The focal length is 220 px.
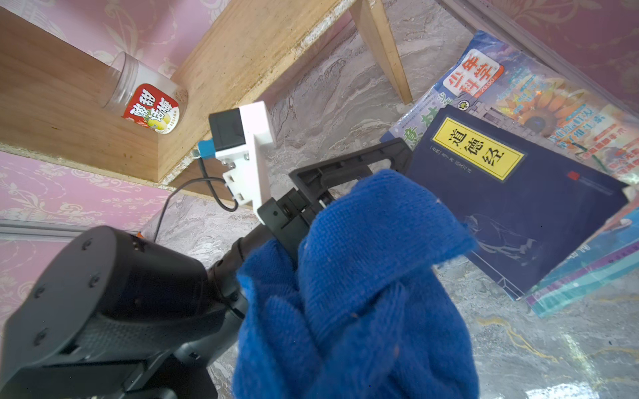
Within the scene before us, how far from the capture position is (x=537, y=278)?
0.756 ft

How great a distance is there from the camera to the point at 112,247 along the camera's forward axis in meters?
0.117

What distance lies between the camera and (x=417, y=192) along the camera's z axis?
0.291 ft

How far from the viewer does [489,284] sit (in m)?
0.286

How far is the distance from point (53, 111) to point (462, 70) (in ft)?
1.780

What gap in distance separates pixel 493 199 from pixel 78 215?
1037 mm

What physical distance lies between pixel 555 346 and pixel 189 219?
31.04 inches

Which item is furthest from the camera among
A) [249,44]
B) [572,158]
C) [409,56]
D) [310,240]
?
[409,56]

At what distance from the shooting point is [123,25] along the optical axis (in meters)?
0.394

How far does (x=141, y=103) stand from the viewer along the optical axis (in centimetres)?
31.3

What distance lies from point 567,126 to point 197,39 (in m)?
0.597

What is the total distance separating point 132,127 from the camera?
0.360 m

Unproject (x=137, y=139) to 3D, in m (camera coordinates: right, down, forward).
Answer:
(-0.290, -0.084, 0.357)

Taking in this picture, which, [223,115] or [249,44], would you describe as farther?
[249,44]

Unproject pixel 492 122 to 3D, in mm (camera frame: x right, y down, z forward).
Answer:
(216, -86, 280)

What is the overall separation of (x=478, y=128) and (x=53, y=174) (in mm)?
909

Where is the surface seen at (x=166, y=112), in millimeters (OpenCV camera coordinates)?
(-230, -118, 336)

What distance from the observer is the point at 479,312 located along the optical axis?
0.938 ft

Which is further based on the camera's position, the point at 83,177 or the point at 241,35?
the point at 83,177

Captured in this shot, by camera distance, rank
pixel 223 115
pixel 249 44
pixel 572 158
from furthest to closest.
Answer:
1. pixel 249 44
2. pixel 572 158
3. pixel 223 115

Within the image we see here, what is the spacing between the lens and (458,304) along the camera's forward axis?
0.299 meters

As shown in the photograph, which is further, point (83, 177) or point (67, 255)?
point (83, 177)

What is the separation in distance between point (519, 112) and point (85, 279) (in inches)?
16.08
